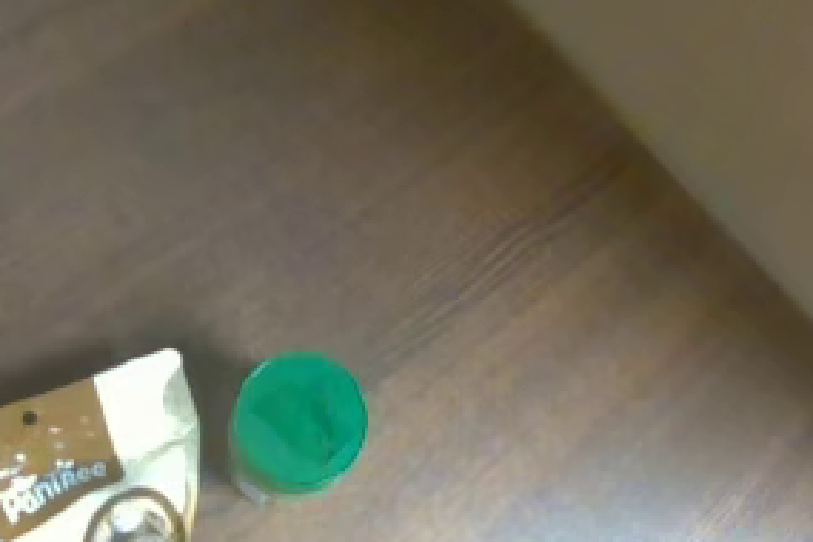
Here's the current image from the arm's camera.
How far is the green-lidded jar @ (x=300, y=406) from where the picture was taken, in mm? 452mm
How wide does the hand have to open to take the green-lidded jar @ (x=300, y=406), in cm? 6.5cm
